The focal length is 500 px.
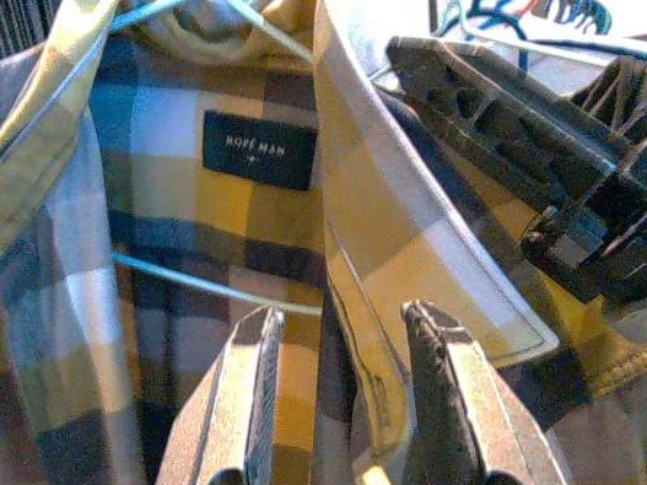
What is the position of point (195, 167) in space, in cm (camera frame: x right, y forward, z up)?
(-6.9, 27.3, 4.0)

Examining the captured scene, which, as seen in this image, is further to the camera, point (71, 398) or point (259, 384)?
point (71, 398)

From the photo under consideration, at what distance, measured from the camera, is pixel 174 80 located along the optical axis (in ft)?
0.858

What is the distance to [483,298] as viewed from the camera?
0.144 m

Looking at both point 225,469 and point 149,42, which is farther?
point 149,42

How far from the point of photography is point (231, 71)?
252 millimetres

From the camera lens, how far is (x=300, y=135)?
0.245m

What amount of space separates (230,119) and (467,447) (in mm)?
218

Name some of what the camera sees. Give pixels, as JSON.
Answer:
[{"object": "light-blue hanger", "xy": [171, 3]}]

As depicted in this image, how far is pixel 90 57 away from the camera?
219 mm

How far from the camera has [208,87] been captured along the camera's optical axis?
258mm

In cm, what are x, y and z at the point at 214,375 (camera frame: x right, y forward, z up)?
(-1.8, 8.3, -2.2)

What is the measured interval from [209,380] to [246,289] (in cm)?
20.3

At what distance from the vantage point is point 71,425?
0.847ft

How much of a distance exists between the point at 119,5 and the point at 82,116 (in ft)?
0.176

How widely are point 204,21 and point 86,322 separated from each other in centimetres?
15.8

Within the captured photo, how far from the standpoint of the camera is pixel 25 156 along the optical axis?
0.726 feet
